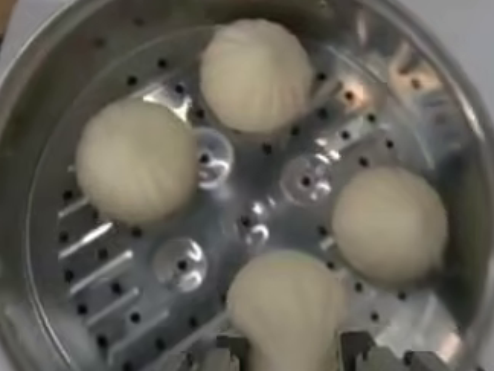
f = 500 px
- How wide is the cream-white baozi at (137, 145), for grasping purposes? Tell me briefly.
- It measures about 73 mm.
